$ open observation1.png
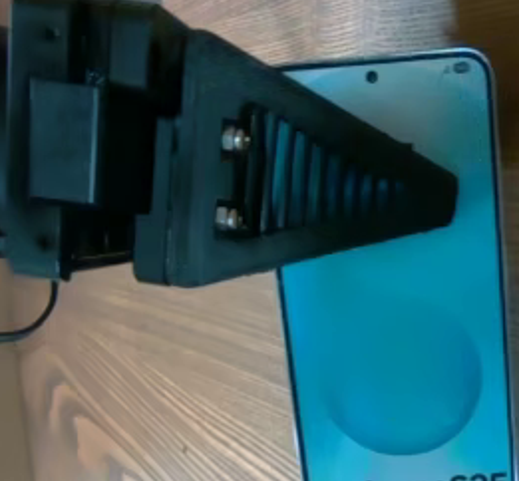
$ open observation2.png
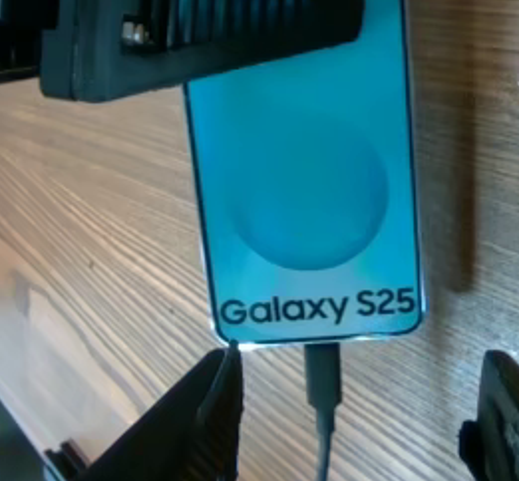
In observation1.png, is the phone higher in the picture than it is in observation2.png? no
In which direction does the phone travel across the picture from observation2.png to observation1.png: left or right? right
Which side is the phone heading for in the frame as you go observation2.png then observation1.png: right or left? right
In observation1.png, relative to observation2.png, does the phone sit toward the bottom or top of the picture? bottom
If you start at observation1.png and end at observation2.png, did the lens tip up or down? down
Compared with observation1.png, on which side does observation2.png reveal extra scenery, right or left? right
